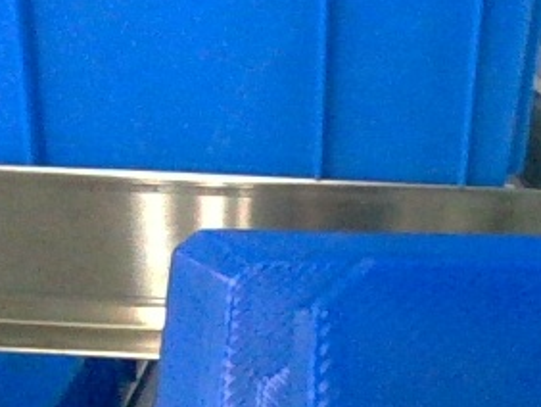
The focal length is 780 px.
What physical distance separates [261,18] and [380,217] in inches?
3.97

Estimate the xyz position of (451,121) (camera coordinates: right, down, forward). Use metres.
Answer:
(0.082, -0.036, 0.349)

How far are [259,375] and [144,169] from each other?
31.1 centimetres

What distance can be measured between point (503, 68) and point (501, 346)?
0.297 m

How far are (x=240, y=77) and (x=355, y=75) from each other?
0.051m

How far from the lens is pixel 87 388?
100.0cm

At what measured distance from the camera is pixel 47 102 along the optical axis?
0.367m

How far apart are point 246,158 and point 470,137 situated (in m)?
0.103

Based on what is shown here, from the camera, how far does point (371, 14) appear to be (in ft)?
1.105

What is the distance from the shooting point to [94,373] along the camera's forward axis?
1022 mm

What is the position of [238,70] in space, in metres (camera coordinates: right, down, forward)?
(-0.013, -0.058, 0.351)

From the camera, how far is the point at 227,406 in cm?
6.9

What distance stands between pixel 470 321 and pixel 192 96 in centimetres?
30.2

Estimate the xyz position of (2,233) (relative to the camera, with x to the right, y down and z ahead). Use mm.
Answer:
(-124, 15, 371)

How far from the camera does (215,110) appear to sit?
35.8 cm

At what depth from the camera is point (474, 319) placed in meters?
0.066

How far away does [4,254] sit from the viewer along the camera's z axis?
37.6 centimetres

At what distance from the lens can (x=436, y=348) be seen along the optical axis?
0.215ft
